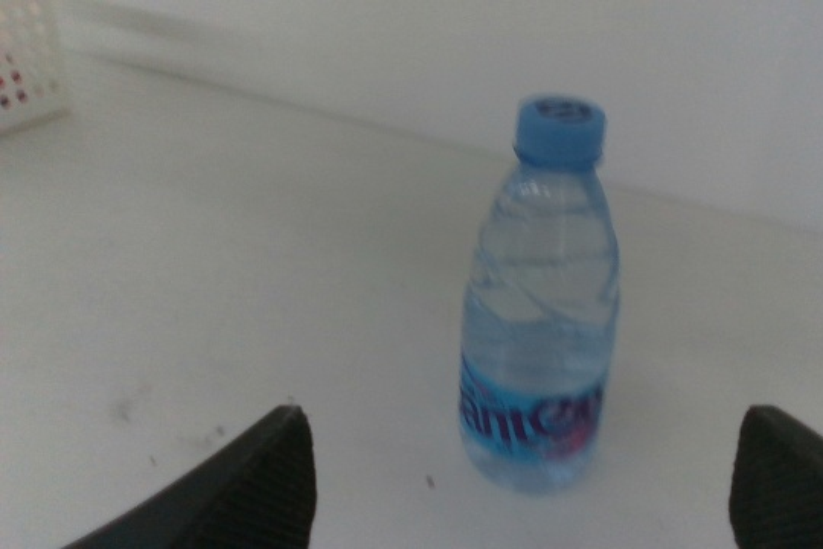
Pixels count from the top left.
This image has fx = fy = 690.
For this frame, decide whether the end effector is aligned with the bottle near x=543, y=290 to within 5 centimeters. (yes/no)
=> yes
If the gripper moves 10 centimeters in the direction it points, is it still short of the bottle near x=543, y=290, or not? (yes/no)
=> yes
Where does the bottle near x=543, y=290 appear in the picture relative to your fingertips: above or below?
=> above
